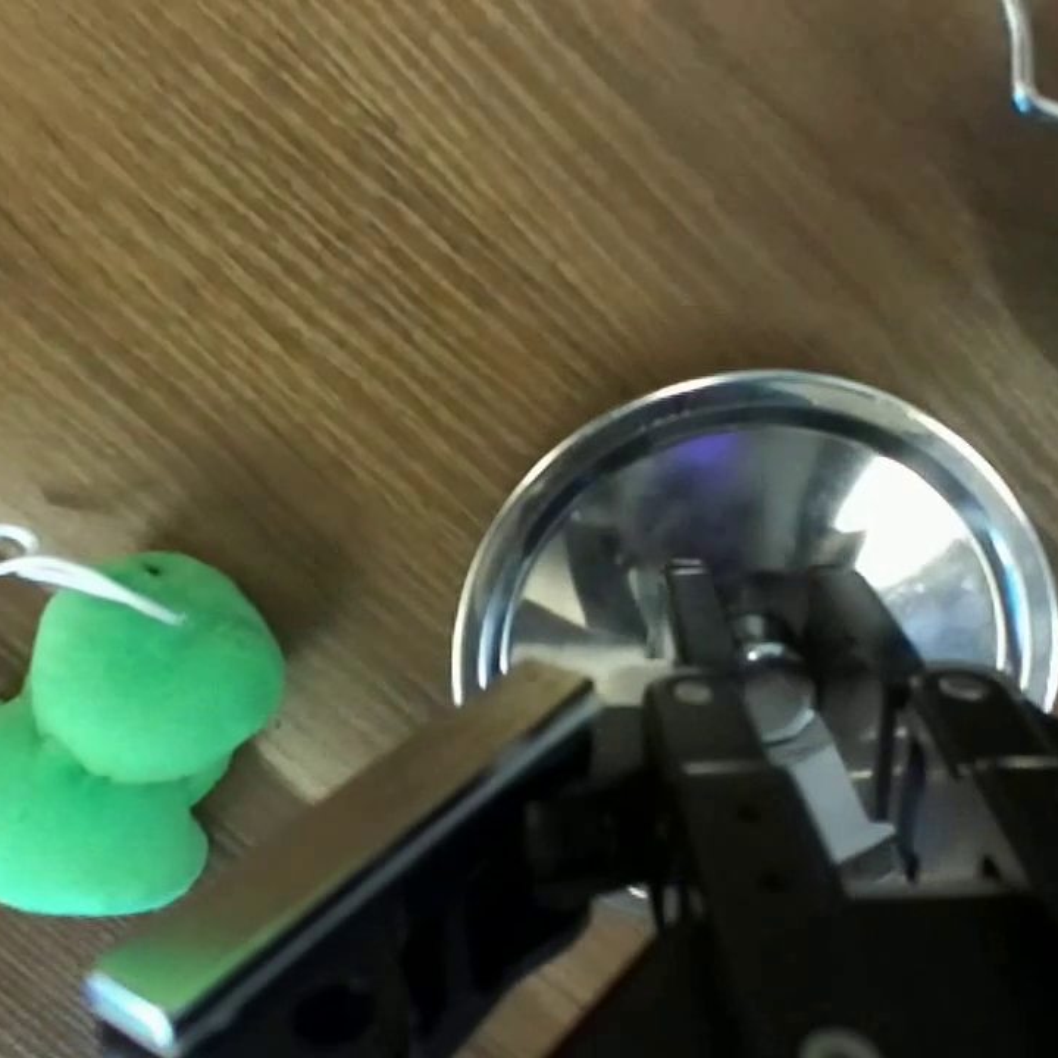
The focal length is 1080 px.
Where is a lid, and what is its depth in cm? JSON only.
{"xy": [763, 468], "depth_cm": 17.2}
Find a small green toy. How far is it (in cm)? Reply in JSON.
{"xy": [77, 766], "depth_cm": 17.5}
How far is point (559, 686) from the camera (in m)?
0.120
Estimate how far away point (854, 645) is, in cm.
14.0
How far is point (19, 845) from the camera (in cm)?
17.4
